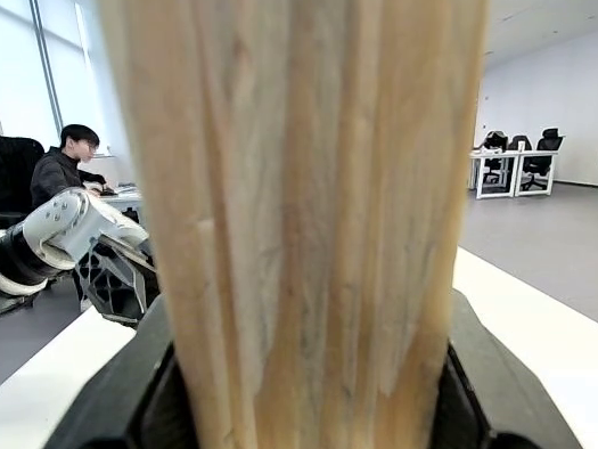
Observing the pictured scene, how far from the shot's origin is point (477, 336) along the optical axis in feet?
0.192

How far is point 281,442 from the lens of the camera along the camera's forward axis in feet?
0.195

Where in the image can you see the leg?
(294, 242)

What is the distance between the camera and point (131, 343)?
0.062m

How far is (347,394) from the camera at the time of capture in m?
0.058

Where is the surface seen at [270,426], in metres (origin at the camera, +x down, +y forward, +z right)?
(0.036, 0.059, -0.005)

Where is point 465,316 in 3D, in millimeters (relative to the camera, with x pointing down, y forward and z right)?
(17, 63, 31)

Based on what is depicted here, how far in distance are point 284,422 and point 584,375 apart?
1.343 feet

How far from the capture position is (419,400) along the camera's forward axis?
5.8 centimetres

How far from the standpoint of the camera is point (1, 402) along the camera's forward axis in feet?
1.075

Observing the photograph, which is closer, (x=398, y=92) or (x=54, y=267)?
(x=398, y=92)

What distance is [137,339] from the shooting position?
2.48 inches

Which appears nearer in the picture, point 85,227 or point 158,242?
point 158,242

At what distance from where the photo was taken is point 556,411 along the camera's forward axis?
50mm

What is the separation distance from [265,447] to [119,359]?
30mm

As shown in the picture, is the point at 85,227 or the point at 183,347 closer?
the point at 183,347

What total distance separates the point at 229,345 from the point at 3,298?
401mm

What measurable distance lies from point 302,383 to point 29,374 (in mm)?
447
